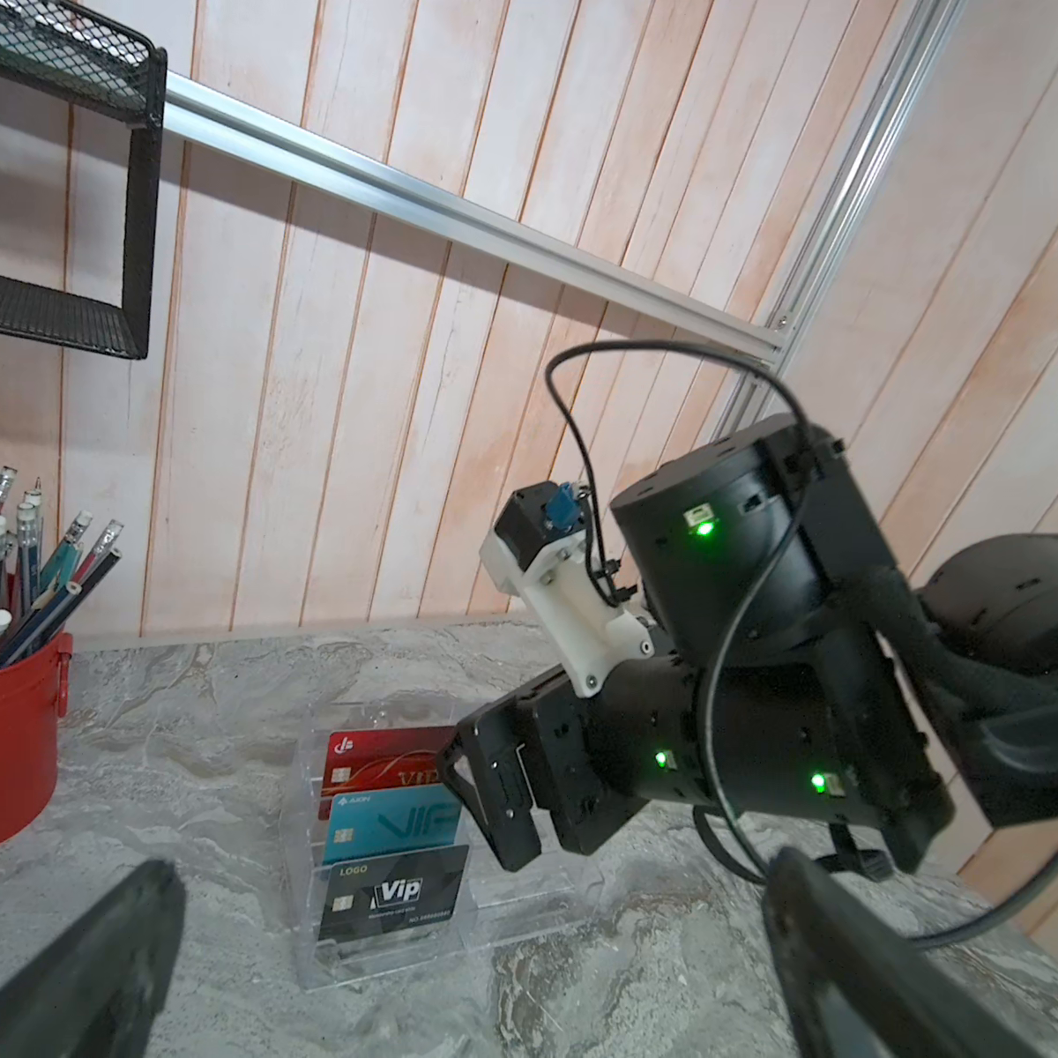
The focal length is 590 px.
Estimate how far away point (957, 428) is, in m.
0.628
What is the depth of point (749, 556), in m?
0.163
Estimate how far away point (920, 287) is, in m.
0.658
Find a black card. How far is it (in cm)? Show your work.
Position in the image: (389, 894)
Edge pixels: (323, 905), (460, 881)
Size in the image = sqrt((460 - 323)**2 + (905 - 881)**2) = 139 px
Physical size ~ 8.2 cm
Distance = focal length * physical size / size in the image = 590 * 8.2 / 139 = 34.8 cm
